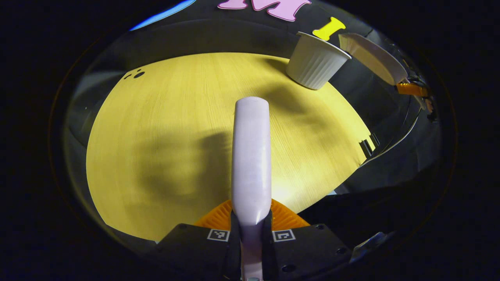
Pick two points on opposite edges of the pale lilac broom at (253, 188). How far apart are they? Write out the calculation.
Actual size ≈ 3.7 cm
Endpoints: (231, 188), (271, 188)
Apparent size = 271 − 231 = 40 px
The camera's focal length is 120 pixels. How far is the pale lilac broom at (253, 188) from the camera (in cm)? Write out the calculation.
Depth = focal length × actual size ÷ apparent size = 120 × 3.7 ÷ 40 = 11.1 cm
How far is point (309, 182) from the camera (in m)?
0.21
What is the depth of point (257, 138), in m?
0.12
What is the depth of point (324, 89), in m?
0.37
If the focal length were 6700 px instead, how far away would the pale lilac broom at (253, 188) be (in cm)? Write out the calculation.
Depth = focal length × actual size ÷ apparent size = 6700 × 3.7 ÷ 40 = 619.8 cm
